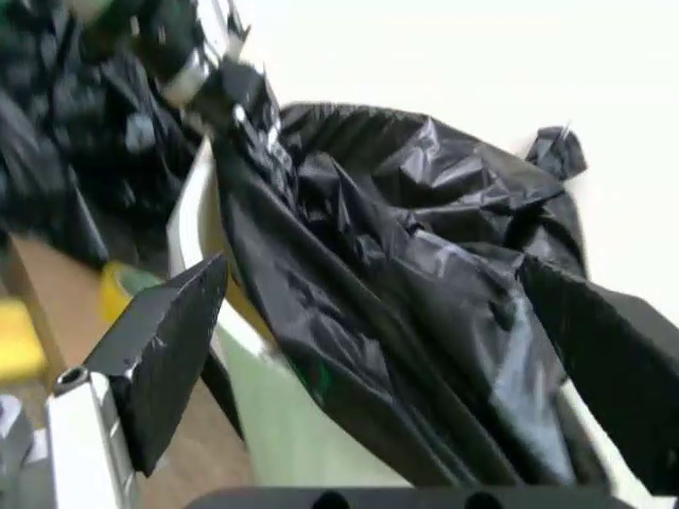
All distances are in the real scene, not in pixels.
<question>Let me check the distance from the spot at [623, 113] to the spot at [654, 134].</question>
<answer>~37 mm</answer>
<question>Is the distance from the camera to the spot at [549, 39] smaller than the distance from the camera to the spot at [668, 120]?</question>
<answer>no</answer>
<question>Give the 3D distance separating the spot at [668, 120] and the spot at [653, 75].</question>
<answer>~46 mm</answer>
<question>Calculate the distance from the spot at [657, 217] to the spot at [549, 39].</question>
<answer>~222 mm</answer>
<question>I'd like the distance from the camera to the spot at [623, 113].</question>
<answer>~429 mm</answer>
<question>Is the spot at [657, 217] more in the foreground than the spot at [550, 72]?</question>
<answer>yes</answer>
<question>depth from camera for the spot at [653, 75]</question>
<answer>~418 mm</answer>
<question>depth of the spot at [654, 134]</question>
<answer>~413 mm</answer>
